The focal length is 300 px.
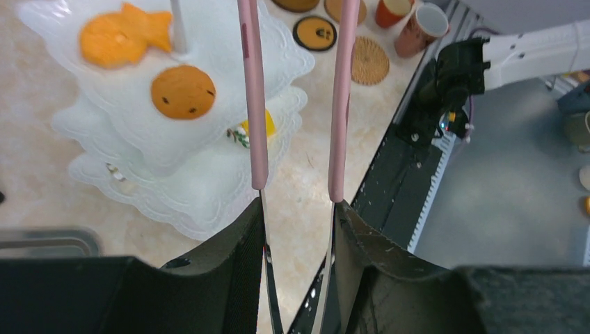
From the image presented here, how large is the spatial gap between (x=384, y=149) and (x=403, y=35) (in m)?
0.231

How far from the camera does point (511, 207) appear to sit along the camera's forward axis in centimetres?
57.9

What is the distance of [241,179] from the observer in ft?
1.068

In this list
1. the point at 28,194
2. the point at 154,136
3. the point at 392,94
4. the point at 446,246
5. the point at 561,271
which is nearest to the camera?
the point at 561,271

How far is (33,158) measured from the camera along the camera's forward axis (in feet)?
1.315

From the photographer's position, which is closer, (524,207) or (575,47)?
(575,47)

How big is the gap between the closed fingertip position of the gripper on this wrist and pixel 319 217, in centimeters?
33.9

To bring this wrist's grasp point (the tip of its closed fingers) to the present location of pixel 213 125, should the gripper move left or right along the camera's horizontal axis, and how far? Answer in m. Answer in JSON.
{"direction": "left", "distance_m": 0.062}

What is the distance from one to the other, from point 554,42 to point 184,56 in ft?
1.567

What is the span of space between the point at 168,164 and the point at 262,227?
10.9cm

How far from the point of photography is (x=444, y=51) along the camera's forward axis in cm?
48.7

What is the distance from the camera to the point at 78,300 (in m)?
0.031

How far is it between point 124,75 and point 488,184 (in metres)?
0.621

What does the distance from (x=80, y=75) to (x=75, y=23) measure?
0.035 metres

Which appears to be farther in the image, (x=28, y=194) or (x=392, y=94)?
(x=392, y=94)

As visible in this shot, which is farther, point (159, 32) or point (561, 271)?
point (159, 32)

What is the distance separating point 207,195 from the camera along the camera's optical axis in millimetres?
315

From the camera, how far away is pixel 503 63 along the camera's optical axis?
0.429 metres

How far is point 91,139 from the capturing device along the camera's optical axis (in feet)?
0.983

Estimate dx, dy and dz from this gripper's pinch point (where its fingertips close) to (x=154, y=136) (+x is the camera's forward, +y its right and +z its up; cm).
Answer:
(5.3, -9.8, 4.0)

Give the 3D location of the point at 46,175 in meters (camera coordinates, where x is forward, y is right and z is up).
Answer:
(0.400, -0.340, -0.011)

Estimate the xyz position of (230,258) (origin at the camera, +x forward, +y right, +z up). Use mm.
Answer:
(77, -18, -23)

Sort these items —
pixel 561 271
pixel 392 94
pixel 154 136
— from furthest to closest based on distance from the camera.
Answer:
pixel 392 94 → pixel 154 136 → pixel 561 271

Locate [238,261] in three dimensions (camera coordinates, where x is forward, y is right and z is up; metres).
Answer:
(0.078, -0.016, -0.025)

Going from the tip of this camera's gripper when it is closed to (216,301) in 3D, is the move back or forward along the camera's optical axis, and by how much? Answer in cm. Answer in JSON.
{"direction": "back", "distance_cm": 9.4}

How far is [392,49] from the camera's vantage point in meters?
0.616

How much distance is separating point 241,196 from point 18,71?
393 millimetres
